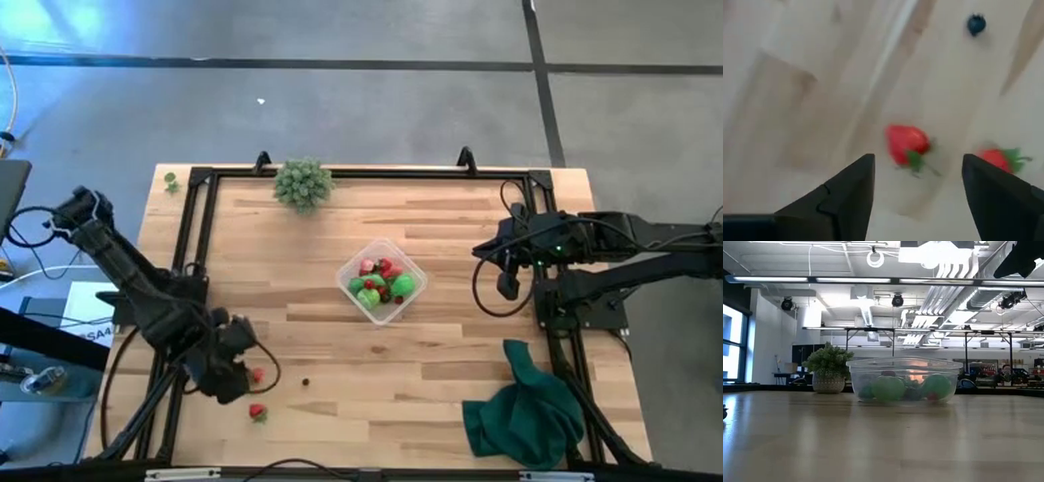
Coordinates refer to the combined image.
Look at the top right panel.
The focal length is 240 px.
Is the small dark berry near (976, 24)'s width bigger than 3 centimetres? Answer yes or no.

no

